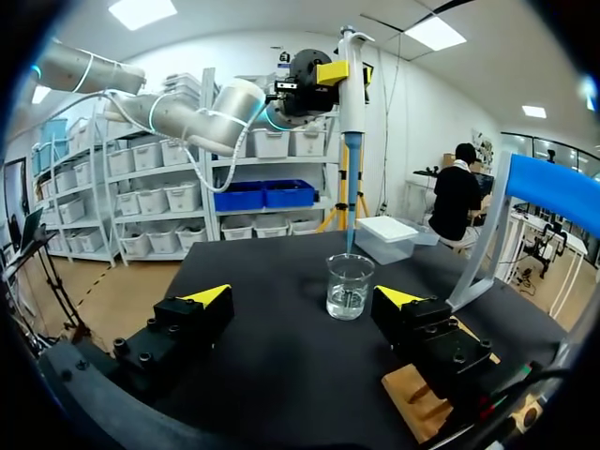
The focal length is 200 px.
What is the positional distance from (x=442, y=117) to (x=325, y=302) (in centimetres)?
360.0

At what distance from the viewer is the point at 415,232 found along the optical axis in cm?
39.5

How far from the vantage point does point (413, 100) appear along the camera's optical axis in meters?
2.19

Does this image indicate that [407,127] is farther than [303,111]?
Yes

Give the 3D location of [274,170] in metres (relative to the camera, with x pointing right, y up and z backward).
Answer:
(-0.322, 0.529, -2.096)

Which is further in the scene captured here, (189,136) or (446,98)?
(446,98)

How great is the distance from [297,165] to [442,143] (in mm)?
2475

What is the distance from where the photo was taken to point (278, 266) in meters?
0.40

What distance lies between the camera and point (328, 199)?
1876 millimetres

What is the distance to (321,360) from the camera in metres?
0.19

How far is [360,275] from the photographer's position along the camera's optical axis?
0.852ft

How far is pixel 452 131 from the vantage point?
2.50m

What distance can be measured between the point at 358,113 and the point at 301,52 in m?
0.17

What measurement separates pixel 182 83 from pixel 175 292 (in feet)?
5.66

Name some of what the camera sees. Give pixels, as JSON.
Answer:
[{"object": "beaker", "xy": [349, 286]}]

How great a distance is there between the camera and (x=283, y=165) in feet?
6.90

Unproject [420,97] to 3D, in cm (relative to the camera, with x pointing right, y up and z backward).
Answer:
(177.1, 183.3, -219.9)

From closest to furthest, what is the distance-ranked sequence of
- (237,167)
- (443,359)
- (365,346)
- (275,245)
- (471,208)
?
1. (443,359)
2. (365,346)
3. (275,245)
4. (471,208)
5. (237,167)
